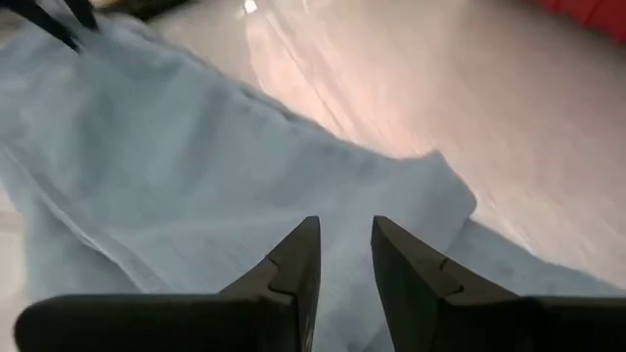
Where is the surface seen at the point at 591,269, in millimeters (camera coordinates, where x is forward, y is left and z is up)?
(219, -192, -64)

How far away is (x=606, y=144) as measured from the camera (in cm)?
25.9

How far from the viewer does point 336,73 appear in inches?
13.90

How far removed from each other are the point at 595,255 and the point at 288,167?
24.0 cm

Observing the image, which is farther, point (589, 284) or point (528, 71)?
point (528, 71)

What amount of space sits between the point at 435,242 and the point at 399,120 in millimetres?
132

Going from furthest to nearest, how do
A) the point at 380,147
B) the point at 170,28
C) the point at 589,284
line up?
the point at 170,28 > the point at 380,147 > the point at 589,284

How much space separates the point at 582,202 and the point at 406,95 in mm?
172

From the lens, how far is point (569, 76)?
29.6cm

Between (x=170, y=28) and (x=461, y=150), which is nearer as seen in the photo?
(x=461, y=150)

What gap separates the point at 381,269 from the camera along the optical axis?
9.3 cm

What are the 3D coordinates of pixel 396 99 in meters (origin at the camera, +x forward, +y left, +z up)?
(0.321, -0.082, 0.079)

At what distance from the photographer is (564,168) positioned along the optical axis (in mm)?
256

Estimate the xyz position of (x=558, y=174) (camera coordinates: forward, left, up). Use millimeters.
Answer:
(255, -196, 2)

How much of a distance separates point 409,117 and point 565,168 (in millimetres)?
134

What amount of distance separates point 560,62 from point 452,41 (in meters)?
0.104

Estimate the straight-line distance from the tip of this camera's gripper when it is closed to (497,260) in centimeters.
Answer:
17.9

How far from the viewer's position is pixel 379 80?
0.337 meters

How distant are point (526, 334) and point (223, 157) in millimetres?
287

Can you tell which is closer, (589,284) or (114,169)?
(589,284)

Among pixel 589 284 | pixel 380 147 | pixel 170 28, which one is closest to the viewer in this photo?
pixel 589 284

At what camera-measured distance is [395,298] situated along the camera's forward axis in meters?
0.081

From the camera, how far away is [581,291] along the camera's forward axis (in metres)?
0.213

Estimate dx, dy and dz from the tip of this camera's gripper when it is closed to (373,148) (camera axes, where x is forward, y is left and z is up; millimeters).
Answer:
(188, -43, 46)

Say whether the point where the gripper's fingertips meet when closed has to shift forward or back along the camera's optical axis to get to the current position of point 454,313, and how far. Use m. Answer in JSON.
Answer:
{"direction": "back", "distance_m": 0.056}

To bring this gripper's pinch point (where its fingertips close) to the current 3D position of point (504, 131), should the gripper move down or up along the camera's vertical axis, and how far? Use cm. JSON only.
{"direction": "up", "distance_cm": 6.0}

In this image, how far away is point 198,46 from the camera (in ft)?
1.403
